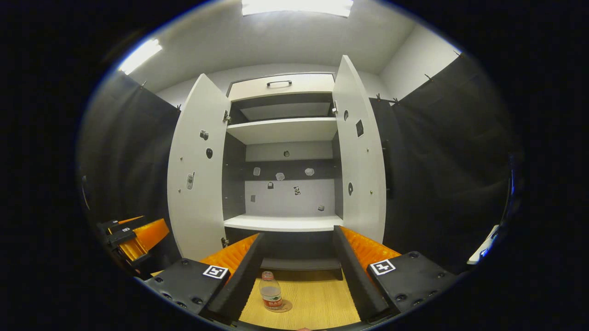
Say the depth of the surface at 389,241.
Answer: 33.5 in
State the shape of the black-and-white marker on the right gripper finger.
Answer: Square
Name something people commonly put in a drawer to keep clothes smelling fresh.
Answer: A lavender sachet
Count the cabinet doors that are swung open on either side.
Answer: There are two open cabinet doors.
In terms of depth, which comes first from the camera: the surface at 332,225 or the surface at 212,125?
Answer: The surface at 212,125
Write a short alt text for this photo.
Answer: A fisheye view from a gripper facing an open white cabinet, with a bottle standing on a wooden surface below.
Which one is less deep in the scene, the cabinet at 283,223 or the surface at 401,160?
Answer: The cabinet at 283,223
